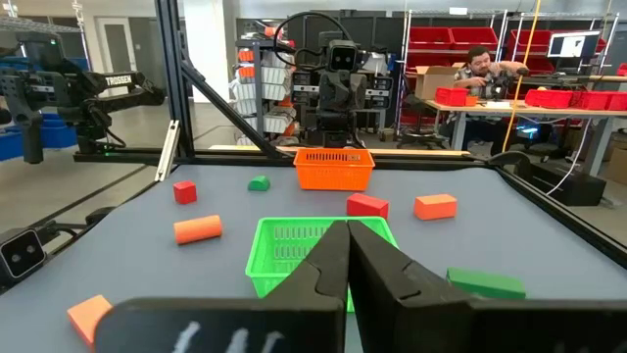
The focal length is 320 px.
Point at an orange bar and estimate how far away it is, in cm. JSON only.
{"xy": [197, 229], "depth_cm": 42.8}
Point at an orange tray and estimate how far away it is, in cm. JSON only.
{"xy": [331, 168], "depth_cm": 58.2}
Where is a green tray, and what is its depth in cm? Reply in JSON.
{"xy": [288, 235], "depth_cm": 38.3}
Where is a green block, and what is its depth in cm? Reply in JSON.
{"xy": [488, 284], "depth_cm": 34.0}
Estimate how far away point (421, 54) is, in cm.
402.1
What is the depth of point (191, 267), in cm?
38.4
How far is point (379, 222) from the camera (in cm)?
38.2
